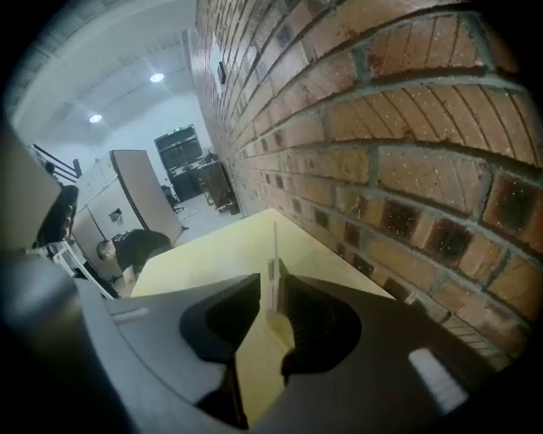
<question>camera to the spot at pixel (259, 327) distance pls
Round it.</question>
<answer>roughly 17 cm</answer>
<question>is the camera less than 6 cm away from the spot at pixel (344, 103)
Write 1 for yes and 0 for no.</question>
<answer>0</answer>
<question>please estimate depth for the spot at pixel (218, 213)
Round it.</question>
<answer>roughly 280 cm</answer>
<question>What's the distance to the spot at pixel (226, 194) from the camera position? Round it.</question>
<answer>roughly 259 cm</answer>
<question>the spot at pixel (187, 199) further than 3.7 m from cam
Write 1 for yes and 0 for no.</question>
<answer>1</answer>
